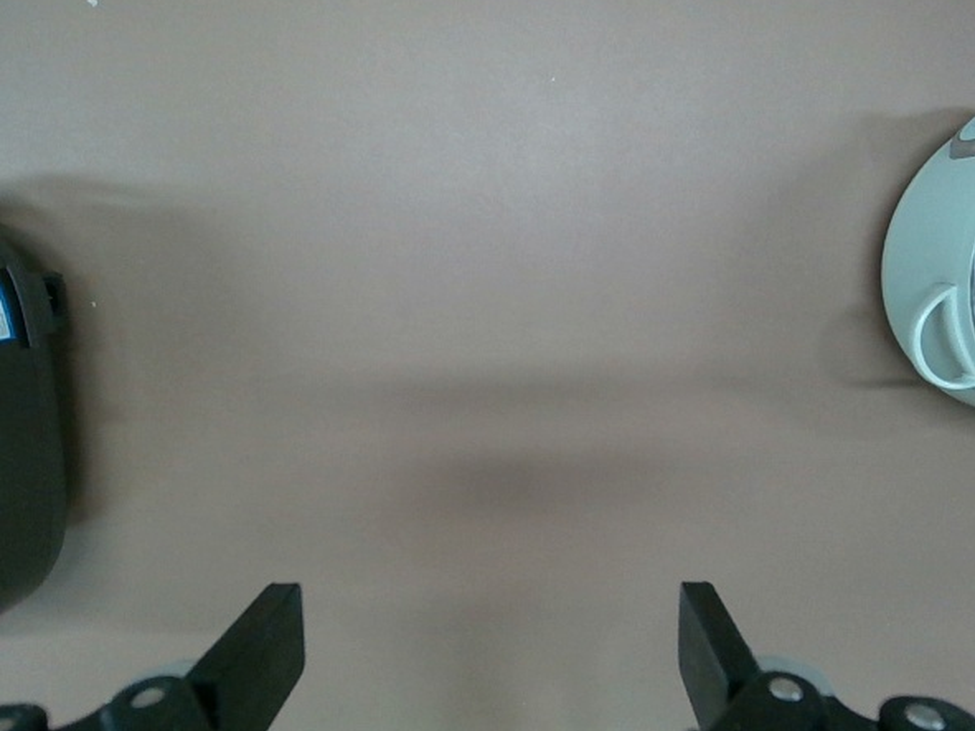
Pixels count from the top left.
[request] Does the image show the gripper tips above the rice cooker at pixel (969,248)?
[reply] no
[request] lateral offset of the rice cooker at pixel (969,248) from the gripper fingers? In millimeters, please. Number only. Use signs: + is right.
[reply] 292
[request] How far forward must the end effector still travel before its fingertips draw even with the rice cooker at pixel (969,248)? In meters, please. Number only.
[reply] 0.257
